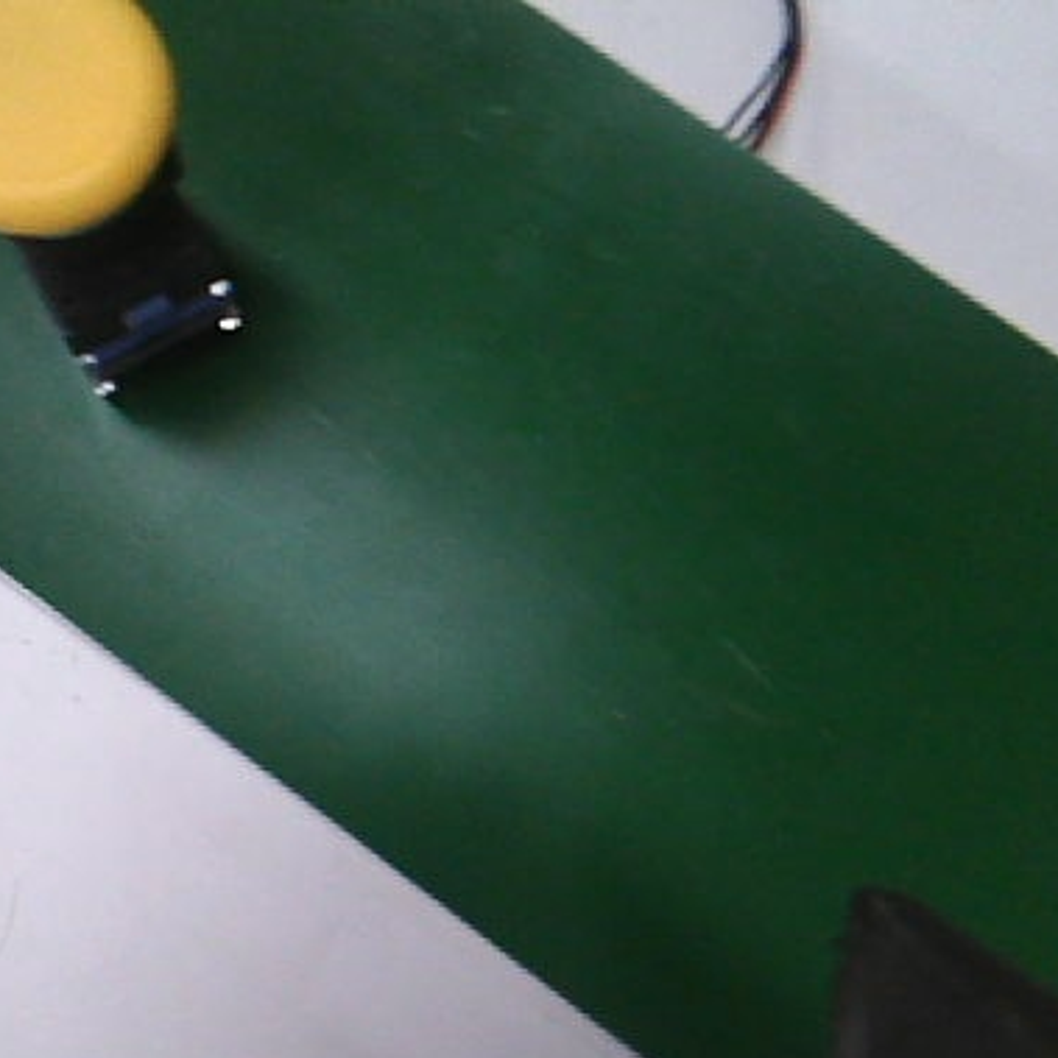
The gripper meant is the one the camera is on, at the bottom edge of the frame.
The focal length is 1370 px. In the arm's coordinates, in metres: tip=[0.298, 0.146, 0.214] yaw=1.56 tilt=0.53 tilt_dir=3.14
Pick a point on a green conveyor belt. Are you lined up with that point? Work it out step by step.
Green conveyor belt: pixel (629, 542)
Spot straight below the gripper: (398, 927)
Gap right in the picture ~ 0.045 m
Gap up in the picture ~ 0.070 m
Picture right, in the arm's axes = (cos(yaw), sin(yaw)) = (cos(1.56), sin(1.56)) = (0.011, 1.000)
Picture up, in the arm's axes = (-sin(yaw), cos(yaw)) = (-1.000, 0.011)
Move = gap right * picture right + gap up * picture up = 0.045 * (0.011, 1.000) + 0.070 * (-1.000, 0.011) = (-0.070, 0.046) m
Goal = tip + move = (0.298, 0.146) + (-0.070, 0.046) = (0.228, 0.192) m
Length of the move = sqrt((-0.070)**2 + 0.046**2) = 0.084 m
Lined up (within 0.02 m)? 0.084 >= 0.02, so no
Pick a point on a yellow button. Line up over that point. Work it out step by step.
Yellow button: pixel (26, 104)
Spot straight below the gripper: (398, 927)
Gap right in the picture ~ -0.040 m
Gap up in the picture ~ 0.101 m
Picture right, in the arm's axes = (cos(yaw), sin(yaw)) = (cos(1.56), sin(1.56)) = (0.011, 1.000)
Picture up, in the arm's axes = (-sin(yaw), cos(yaw)) = (-1.000, 0.011)
Move = gap right * picture right + gap up * picture up = -0.040 * (0.011, 1.000) + 0.101 * (-1.000, 0.011) = (-0.101, -0.039) m
Goal = tip + move = (0.298, 0.146) + (-0.101, -0.039) = (0.197, 0.107) m
Length of the move = sqrt((-0.101)**2 + (-0.039)**2) = 0.108 m
Lined up already (within 0.02 m)? 0.108 >= 0.02, so no
